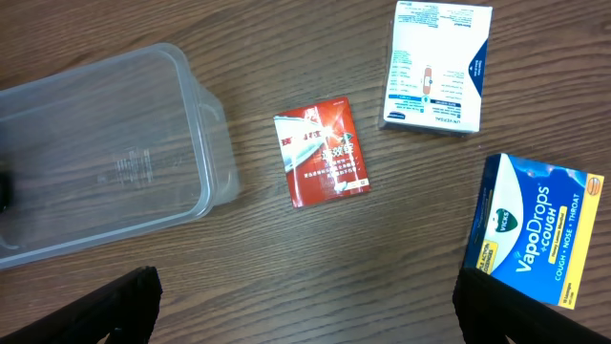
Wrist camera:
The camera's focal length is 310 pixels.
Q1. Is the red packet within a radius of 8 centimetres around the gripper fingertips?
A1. Nope.

